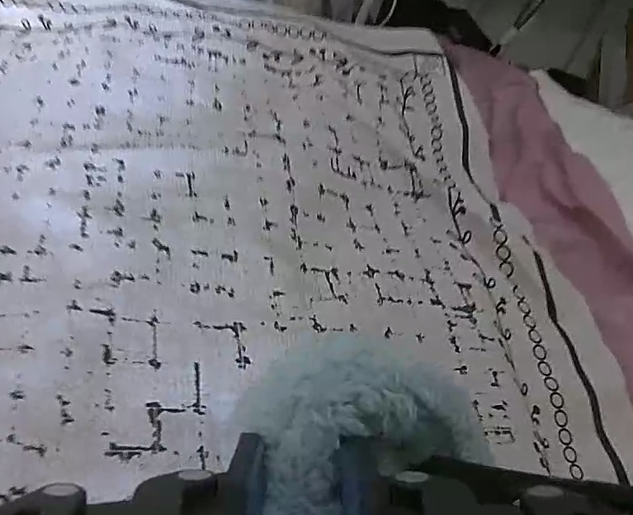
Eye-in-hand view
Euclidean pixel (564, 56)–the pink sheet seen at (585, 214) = 889 millimeters
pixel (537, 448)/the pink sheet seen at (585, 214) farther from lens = The pink sheet seen at (585, 214)
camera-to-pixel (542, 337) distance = 373 millimeters
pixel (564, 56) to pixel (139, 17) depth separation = 736 millimeters
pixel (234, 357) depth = 278 millimeters
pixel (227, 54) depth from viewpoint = 456 millimeters
